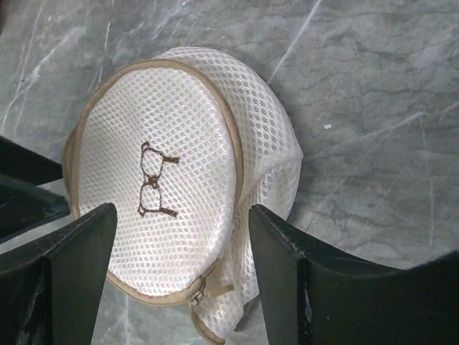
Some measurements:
How far ahead of the fingertips, in the direction they point, is the bag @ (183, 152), in centimeters? Just the number. 6.0
what sideways move puts the gripper in line with the small dark bra icon, in centimeters? 2.3 to the left
From where this photo was taken, how far away is the small dark bra icon, in centimeters? Just the number. 22.3
